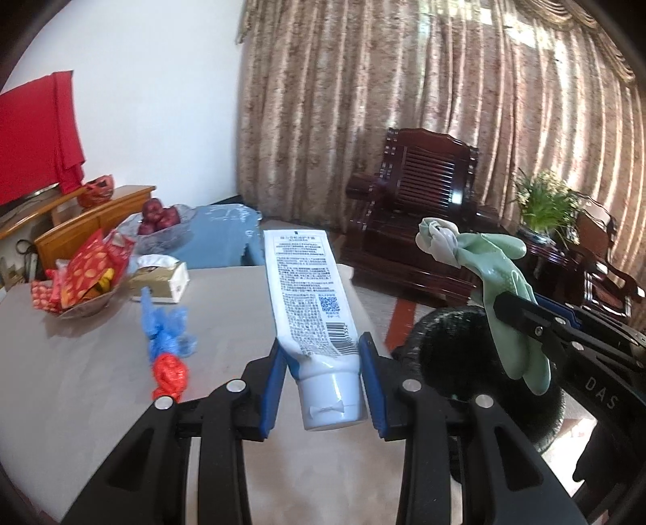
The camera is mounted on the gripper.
Between the spot at pixel (285, 353) and the spot at pixel (465, 97), the one that comes first in depth is the spot at pixel (285, 353).
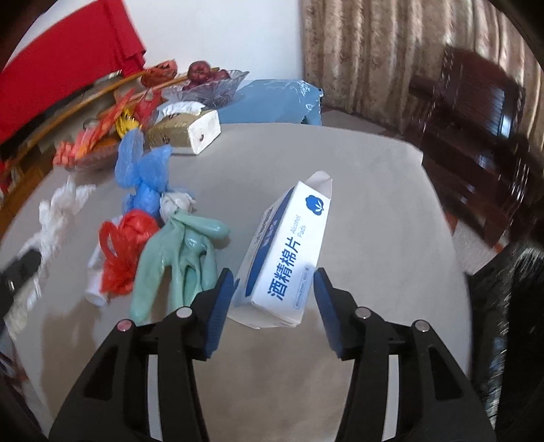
Between the spot at pixel (191, 77) and the spot at pixel (405, 256), the one that comes first in depth is the spot at pixel (405, 256).
